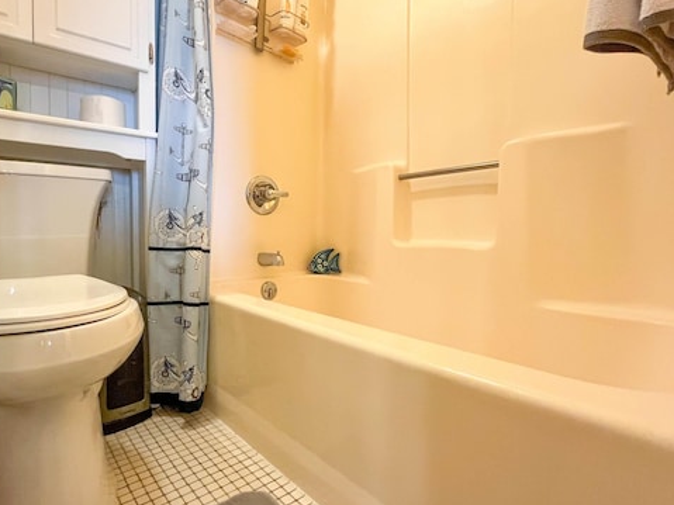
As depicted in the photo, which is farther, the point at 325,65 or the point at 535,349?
the point at 325,65

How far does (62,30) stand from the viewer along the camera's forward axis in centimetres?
91

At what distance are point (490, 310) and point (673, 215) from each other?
19.0 inches

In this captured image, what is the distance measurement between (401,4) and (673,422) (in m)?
1.55

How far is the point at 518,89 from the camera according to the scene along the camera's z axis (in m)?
1.20

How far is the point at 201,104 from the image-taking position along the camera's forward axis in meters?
1.14

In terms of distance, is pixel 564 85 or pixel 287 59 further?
pixel 287 59

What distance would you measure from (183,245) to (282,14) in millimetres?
1049

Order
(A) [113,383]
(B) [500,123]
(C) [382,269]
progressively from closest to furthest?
(A) [113,383]
(B) [500,123]
(C) [382,269]

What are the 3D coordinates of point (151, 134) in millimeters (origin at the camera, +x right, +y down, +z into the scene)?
(-601, -381, 1088)

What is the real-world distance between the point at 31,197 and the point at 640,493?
1.33 m

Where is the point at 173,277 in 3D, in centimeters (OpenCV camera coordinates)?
(-54, 8, 113)

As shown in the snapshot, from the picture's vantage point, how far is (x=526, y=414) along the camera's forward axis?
52 centimetres

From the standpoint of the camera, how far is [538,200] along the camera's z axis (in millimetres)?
1117

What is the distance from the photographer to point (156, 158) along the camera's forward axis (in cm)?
111

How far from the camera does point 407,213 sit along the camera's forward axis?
1.51 metres

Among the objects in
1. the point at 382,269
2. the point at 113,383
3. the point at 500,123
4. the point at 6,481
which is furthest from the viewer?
the point at 382,269

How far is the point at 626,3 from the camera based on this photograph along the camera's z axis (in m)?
0.62

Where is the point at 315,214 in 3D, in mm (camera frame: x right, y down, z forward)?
(-117, -192, 1801)

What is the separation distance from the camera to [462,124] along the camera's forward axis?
1340mm

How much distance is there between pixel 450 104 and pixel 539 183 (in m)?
0.45

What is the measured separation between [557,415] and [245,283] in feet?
3.66

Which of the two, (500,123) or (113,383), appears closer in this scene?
(113,383)
